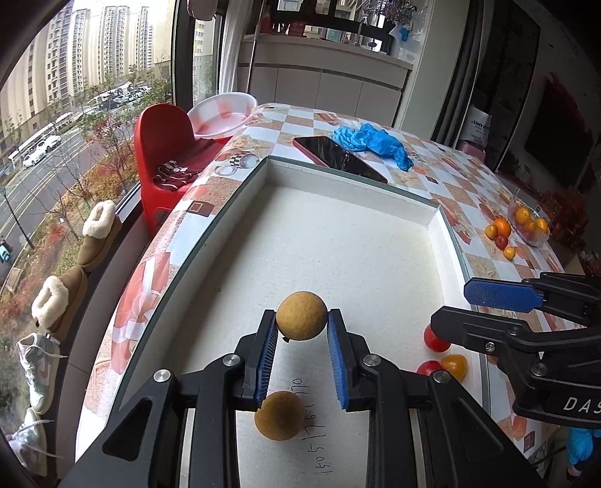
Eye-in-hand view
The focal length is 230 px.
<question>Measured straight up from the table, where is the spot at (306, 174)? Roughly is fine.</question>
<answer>Approx. 0.02 m.</answer>
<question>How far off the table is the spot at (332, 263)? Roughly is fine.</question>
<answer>Approx. 0.00 m.</answer>
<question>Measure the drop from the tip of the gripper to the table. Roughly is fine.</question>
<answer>Approx. 0.02 m.</answer>
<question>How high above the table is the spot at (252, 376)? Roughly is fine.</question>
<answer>Approx. 0.06 m.</answer>
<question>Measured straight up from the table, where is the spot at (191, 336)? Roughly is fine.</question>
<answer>Approx. 0.00 m.</answer>
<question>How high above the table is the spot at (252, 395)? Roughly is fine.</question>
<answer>Approx. 0.06 m.</answer>
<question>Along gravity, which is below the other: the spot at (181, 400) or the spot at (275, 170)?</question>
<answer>The spot at (275, 170).</answer>
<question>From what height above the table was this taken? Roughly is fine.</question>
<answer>Approx. 0.14 m.</answer>
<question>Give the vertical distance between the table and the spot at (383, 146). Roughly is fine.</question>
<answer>Approx. 0.02 m.</answer>
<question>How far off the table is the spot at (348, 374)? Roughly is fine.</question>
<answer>Approx. 0.06 m.</answer>
